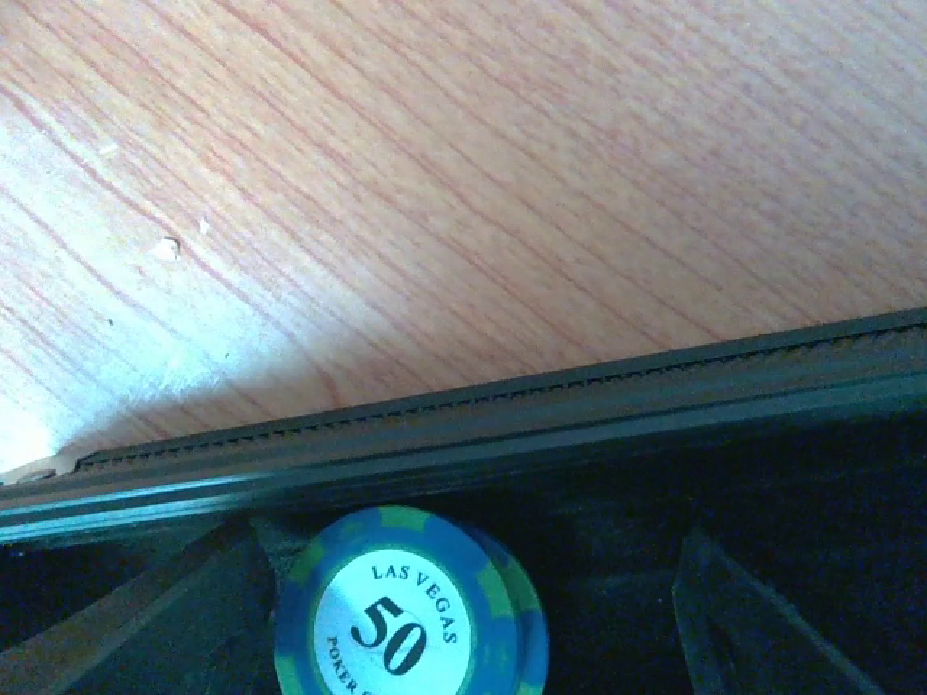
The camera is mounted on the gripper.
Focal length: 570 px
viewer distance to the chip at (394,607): 8cm
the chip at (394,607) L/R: left
